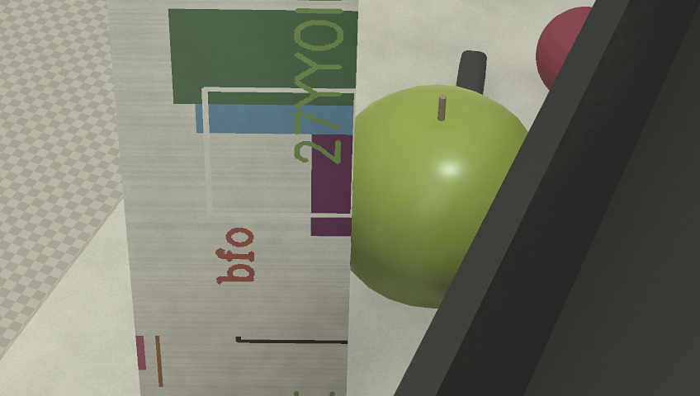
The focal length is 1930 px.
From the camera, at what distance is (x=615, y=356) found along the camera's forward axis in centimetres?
68.6

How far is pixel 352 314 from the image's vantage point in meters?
0.701

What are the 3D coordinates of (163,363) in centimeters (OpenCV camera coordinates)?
(-5.9, 5.2, 60.7)

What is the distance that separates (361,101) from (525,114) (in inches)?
2.63

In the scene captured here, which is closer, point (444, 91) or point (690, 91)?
point (444, 91)

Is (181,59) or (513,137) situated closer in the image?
(181,59)

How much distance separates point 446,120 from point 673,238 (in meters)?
0.116

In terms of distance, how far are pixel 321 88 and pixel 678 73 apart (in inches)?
12.05

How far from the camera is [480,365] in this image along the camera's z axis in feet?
1.881

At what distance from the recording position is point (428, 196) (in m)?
0.653

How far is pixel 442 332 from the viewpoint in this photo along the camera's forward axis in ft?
1.759

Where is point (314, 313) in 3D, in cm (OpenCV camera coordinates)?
(-1.1, 3.5, 59.1)

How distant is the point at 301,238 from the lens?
56.8cm

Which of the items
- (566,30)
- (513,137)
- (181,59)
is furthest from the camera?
(566,30)

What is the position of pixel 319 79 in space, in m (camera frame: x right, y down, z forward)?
(-0.008, -0.032, 0.525)

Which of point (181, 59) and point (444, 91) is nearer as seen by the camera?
point (181, 59)

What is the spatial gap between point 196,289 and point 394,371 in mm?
122

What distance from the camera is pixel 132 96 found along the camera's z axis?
529 millimetres

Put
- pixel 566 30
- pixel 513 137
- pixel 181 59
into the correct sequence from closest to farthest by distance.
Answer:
pixel 181 59
pixel 513 137
pixel 566 30

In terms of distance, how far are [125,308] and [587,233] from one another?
17.1cm

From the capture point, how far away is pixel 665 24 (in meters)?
0.746

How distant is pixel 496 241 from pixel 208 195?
0.278ft

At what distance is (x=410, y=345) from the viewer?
0.691 metres
